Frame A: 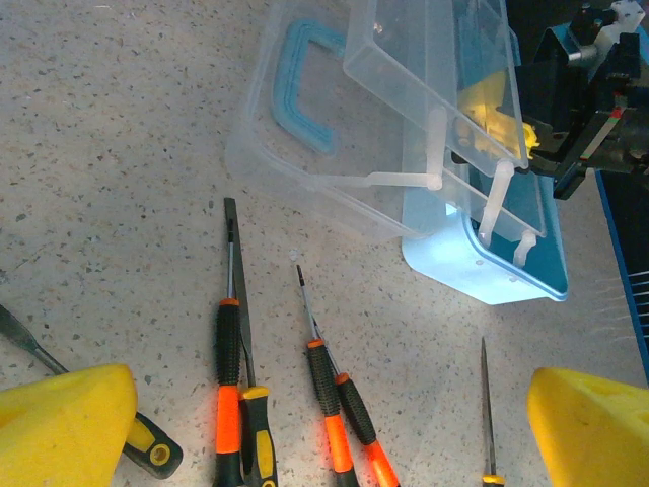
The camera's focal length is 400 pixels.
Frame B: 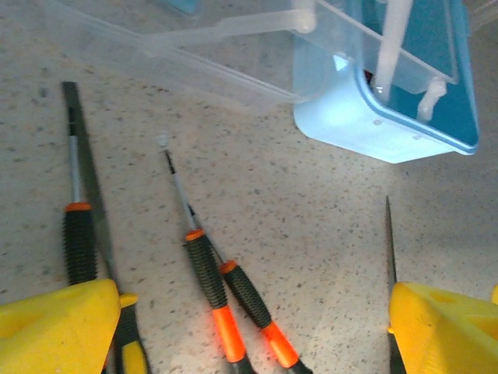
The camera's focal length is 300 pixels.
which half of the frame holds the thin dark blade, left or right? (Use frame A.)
right

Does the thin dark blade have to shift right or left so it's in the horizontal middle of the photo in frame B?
right

